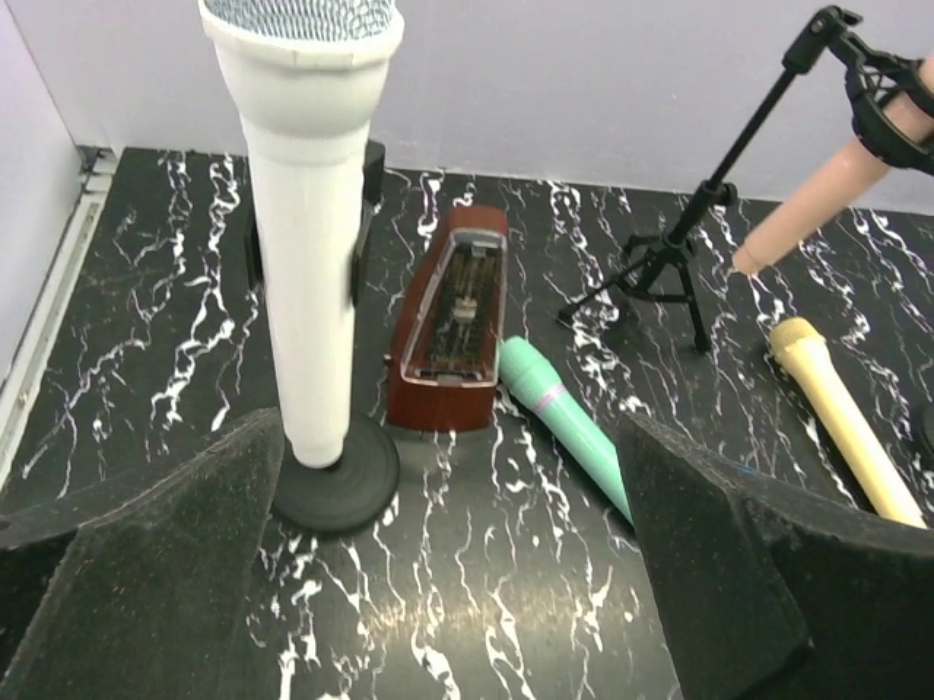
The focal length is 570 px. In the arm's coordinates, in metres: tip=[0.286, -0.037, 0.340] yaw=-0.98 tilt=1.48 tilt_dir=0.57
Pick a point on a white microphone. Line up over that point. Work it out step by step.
White microphone: at (302, 61)
Going straight down, the gripper lands at: (373, 631)
Offset right in the image ~ -0.045 m
Offset up in the image ~ 0.059 m
Image right, in the arm's axes = (cos(yaw), sin(yaw)) = (cos(-0.98), sin(-0.98)) = (0.557, -0.830)
Image up, in the arm's axes = (-sin(yaw), cos(yaw)) = (0.830, 0.557)
Move = offset right * image right + offset up * image up = -0.045 * (0.557, -0.830) + 0.059 * (0.830, 0.557) = (0.024, 0.070) m
Target = tip + move = (0.286, -0.037) + (0.024, 0.070) = (0.310, 0.033) m
Length of the move = sqrt(0.024**2 + 0.070**2) = 0.074 m
Lined up to begin with (within 0.02 m)? 0.074 >= 0.02, so no
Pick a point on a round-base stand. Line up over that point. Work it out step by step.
Round-base stand: at (339, 499)
Going straight down, the gripper lands at: (373, 631)
Offset right in the image ~ -0.035 m
Offset up in the image ~ 0.091 m
Image right, in the arm's axes = (cos(yaw), sin(yaw)) = (cos(-0.98), sin(-0.98)) = (0.557, -0.830)
Image up, in the arm's axes = (-sin(yaw), cos(yaw)) = (0.830, 0.557)
Move = offset right * image right + offset up * image up = -0.035 * (0.557, -0.830) + 0.091 * (0.830, 0.557) = (0.056, 0.080) m
Target = tip + move = (0.286, -0.037) + (0.056, 0.080) = (0.342, 0.043) m
Length of the move = sqrt(0.056**2 + 0.080**2) = 0.098 m
Lined up to begin with (within 0.02 m)? 0.098 >= 0.02, so no
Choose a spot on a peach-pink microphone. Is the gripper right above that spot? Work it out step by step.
Peach-pink microphone: at (854, 168)
Going straight down, the gripper lands at: (373, 631)
Offset right in the image ~ 0.287 m
Offset up in the image ~ 0.253 m
Image right, in the arm's axes = (cos(yaw), sin(yaw)) = (cos(-0.98), sin(-0.98)) = (0.557, -0.830)
Image up, in the arm's axes = (-sin(yaw), cos(yaw)) = (0.830, 0.557)
Move = offset right * image right + offset up * image up = 0.287 * (0.557, -0.830) + 0.253 * (0.830, 0.557) = (0.370, -0.097) m
Target = tip + move = (0.286, -0.037) + (0.370, -0.097) = (0.656, -0.134) m
Length of the move = sqrt(0.370**2 + (-0.097)**2) = 0.383 m
Lined up (within 0.02 m)? 0.383 >= 0.02, so no
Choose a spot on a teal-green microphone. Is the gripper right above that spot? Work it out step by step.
Teal-green microphone: at (530, 378)
Going straight down, the gripper lands at: (373, 631)
Offset right in the image ~ 0.119 m
Offset up in the image ~ 0.202 m
Image right, in the arm's axes = (cos(yaw), sin(yaw)) = (cos(-0.98), sin(-0.98)) = (0.557, -0.830)
Image up, in the arm's axes = (-sin(yaw), cos(yaw)) = (0.830, 0.557)
Move = offset right * image right + offset up * image up = 0.119 * (0.557, -0.830) + 0.202 * (0.830, 0.557) = (0.234, 0.014) m
Target = tip + move = (0.286, -0.037) + (0.234, 0.014) = (0.520, -0.023) m
Length of the move = sqrt(0.234**2 + 0.014**2) = 0.234 m
Lined up (within 0.02 m)? 0.234 >= 0.02, so no
